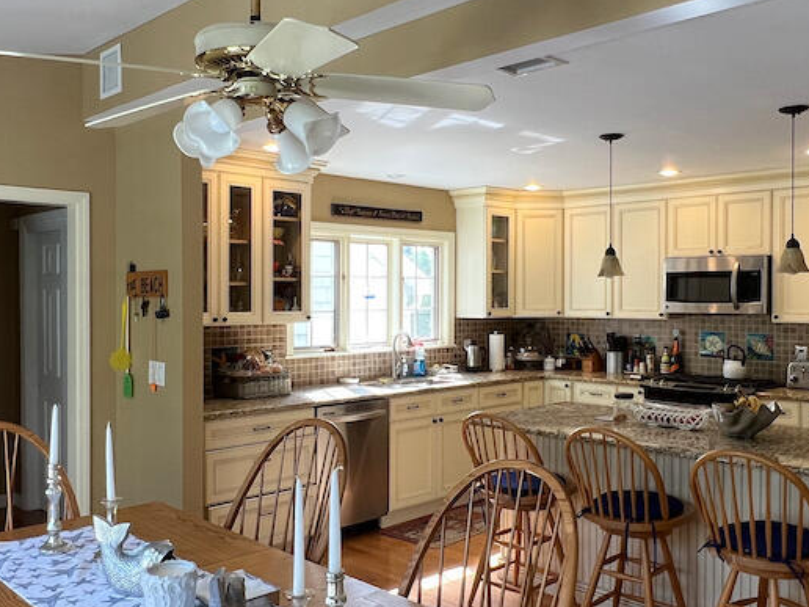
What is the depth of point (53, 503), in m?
2.316
